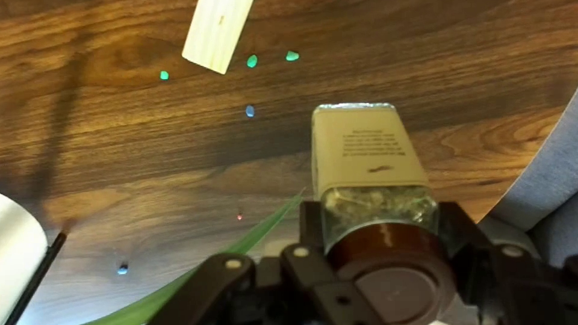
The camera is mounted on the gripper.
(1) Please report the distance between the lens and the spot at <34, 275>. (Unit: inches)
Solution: 14.2 inches
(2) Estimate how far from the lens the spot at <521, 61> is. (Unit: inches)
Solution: 12.3 inches
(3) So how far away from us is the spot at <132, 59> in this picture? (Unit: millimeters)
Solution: 311 millimeters
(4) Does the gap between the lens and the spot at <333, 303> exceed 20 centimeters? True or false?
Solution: false
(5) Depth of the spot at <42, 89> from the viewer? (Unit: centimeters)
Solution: 32.3 centimeters
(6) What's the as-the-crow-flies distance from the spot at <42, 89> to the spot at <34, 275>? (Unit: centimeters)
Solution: 15.3 centimeters
